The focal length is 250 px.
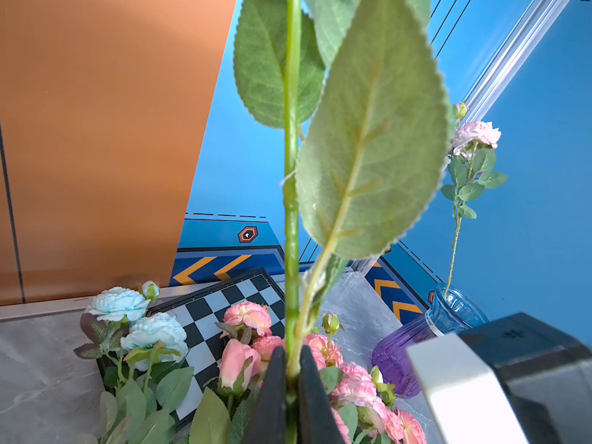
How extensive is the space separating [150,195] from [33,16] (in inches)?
8.16

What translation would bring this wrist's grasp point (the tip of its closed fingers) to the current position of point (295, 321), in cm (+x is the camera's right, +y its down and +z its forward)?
(0.1, -1.8, -1.2)

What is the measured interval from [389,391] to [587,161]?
55.6 cm

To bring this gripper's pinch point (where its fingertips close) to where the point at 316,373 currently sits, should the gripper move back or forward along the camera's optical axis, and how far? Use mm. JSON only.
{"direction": "back", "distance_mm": 18}

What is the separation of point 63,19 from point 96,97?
0.066m

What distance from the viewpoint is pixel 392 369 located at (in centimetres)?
50.2

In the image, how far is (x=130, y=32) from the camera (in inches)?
10.09

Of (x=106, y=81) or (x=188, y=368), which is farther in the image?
(x=188, y=368)

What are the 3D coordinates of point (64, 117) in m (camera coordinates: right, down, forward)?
(-0.259, -0.109, 0.272)

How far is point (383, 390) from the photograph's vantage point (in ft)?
1.414

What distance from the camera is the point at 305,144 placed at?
7.0cm

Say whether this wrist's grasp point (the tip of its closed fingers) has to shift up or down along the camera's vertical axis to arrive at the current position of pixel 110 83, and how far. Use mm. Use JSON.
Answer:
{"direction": "up", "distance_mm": 195}

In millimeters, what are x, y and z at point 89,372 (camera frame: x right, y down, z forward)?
(-276, 189, 332)

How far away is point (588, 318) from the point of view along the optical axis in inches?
18.58

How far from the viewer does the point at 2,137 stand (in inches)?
10.11

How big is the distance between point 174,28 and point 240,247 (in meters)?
0.370

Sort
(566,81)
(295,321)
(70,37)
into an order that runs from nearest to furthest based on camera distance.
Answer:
1. (295,321)
2. (70,37)
3. (566,81)

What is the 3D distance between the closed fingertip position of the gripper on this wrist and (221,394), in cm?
28.5

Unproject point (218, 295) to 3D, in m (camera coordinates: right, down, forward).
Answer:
(-0.146, 0.129, 0.468)

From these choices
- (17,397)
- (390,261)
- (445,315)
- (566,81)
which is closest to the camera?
(17,397)

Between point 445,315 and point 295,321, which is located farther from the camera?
point 445,315

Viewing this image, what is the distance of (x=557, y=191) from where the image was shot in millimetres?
507

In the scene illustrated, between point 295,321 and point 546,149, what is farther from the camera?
point 546,149

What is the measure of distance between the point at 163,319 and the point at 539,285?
0.708 meters

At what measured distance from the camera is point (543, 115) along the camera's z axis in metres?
0.526

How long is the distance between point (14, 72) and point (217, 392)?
0.389 metres

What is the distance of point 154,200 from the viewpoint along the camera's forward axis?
15.01 inches
